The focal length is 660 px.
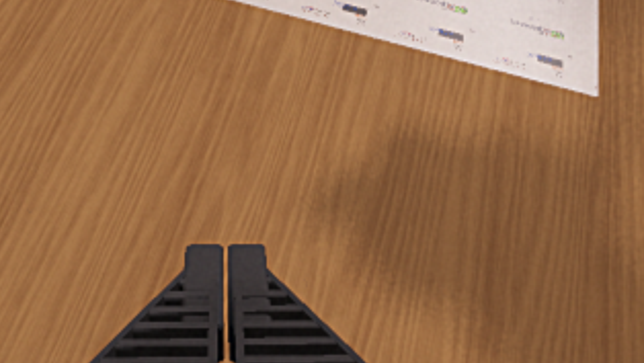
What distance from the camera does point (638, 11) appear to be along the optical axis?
0.392 m

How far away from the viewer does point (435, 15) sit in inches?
14.37

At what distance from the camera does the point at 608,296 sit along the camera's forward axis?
310 millimetres

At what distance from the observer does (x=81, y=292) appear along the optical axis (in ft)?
0.869

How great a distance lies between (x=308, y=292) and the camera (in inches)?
11.19

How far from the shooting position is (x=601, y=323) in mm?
304
